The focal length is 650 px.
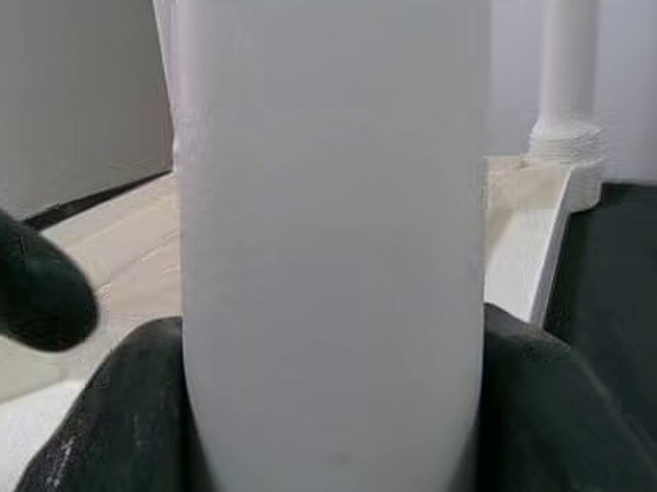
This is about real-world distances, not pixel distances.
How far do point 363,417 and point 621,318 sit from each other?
29.4cm

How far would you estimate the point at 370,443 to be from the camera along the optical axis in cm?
6.3

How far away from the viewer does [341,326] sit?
63 mm

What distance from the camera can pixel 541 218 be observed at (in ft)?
1.436

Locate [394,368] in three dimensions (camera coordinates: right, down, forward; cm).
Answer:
(0.6, 1.2, 6.4)

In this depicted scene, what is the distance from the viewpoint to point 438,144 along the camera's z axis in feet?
0.215

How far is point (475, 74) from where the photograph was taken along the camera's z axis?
2.69 inches

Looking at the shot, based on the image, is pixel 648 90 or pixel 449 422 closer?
pixel 449 422

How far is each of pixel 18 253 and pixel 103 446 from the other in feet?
0.338

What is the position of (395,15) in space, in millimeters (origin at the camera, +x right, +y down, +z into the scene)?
(6, -22, 65)

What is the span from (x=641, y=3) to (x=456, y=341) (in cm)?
56.4

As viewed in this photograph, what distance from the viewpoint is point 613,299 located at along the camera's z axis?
0.345 metres

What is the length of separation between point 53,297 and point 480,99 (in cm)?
11.5

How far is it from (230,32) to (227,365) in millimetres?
33

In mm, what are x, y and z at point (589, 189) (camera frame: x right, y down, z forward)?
(187, -41, 489)

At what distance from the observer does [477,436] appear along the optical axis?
7.0cm

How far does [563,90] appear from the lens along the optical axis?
46.2cm

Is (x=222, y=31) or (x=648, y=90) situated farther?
(x=648, y=90)

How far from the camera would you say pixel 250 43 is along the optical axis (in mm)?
63
